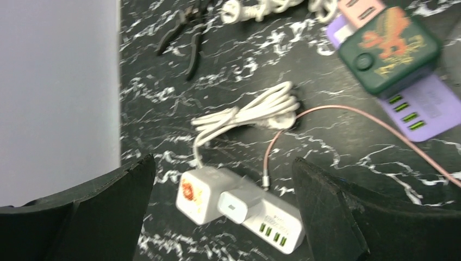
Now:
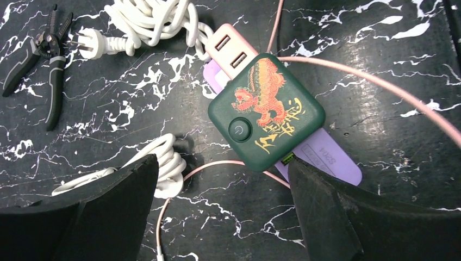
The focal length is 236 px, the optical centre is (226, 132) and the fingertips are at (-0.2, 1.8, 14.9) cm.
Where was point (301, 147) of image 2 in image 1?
[408, 90]
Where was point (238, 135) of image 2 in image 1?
[363, 65]
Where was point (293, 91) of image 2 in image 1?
[417, 30]
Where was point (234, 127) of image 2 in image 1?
[360, 59]
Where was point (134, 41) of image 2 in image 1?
[266, 8]
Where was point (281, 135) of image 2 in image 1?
[400, 64]
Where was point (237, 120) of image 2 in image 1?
[363, 54]
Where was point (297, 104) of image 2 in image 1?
[418, 39]
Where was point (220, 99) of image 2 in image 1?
[350, 41]
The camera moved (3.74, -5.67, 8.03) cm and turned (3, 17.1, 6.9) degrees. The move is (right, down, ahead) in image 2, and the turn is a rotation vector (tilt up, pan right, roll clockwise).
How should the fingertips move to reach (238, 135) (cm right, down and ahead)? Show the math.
Same point in image 1: (363, 65)
Lens distortion: small
Corrected for the turn = (363, 65) rotated by (-3, -17.1, -6.9) degrees = (273, 75)
Parallax in y = 75 − 135 = -60 px
Pixels from centre = 75 − 132 = -57 px
Depth = (focal length × move down − pixels from centre × move ahead) / parallax = (236 × (-5.67) − (-57) × 8.03) / (-60) = (-1338.12 − (-457.71)) / (-60) = -880.41 / (-60) = 14.7 cm
Right of the camera = (x − centre x) × depth / focal length = (238 − 226) × 14.7 / 236 = 0.7 cm
Down from the camera = (y − centre y) × depth / focal length = (135 − 132) × 14.7 / 236 = 0.2 cm
From the fingertips = (right, down, depth) − fingertips = (0.7, 0.2, 14.7) − (-0.2, 1.8, 14.9) = (0.9, -1.6, -0.2) cm
Between the fingers? maybe
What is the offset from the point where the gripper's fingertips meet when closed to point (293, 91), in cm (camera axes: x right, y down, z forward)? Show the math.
Same point in image 1: (417, 30)
Lens distortion: small
Corrected for the turn = (417, 30) rotated by (-3, -17.1, -6.9) degrees = (309, 44)
Parallax in y = 44 − 91 = -47 px
Pixels from centre = 44 − 132 = -88 px
Depth = (focal length × move down − pixels from centre × move ahead) / parallax = (236 × (-5.67) − (-88) × 8.03) / (-47) = (-1338.12 − (-706.64)) / (-47) = -631.48 / (-47) = 13.4 cm
Right of the camera = (x − centre x) × depth / focal length = (293 − 226) × 13.4 / 236 = 3.8 cm
Down from the camera = (y − centre y) × depth / focal length = (91 − 132) × 13.4 / 236 = -2.3 cm
From the fingertips = (right, down, depth) − fingertips = (3.8, -2.3, 13.4) − (-0.2, 1.8, 14.9) = (4.0, -4.1, -1.5) cm
Between the fingers? no
